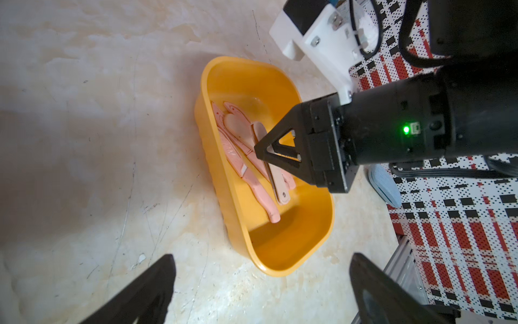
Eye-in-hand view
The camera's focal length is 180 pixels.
Verify: TCP axis passes within 3.8 cm of the yellow plastic box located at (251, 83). (yes/no)
no

